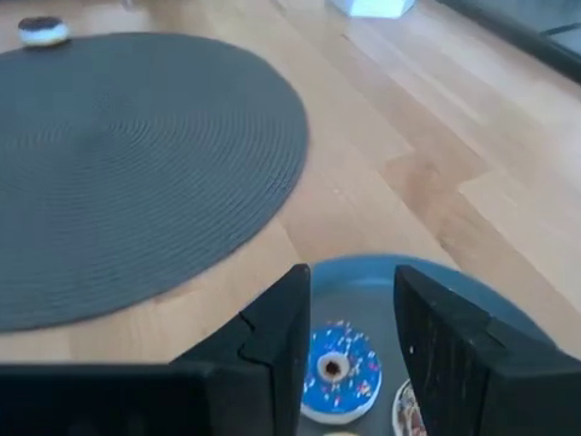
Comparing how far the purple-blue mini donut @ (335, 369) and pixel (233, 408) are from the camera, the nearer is pixel (233, 408).
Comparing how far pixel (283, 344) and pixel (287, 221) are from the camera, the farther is pixel (287, 221).
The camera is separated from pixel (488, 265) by 25.5 centimetres.
